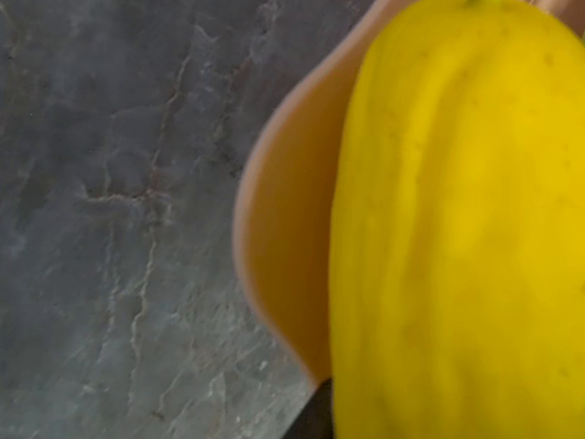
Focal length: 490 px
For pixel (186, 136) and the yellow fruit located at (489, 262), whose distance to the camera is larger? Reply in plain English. It would be pixel (186, 136).
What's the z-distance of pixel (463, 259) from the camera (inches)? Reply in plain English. Somewhere near 2.3in.
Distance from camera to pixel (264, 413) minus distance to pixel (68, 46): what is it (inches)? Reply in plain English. by 1.0in
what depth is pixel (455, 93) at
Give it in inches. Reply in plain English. I'd say 2.3in.
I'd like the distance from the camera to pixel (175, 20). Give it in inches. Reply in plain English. Around 5.5in.
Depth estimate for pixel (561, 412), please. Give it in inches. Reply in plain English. The camera is 2.2in from pixel (561, 412).
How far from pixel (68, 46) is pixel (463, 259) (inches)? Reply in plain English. About 4.8in, straight-line.
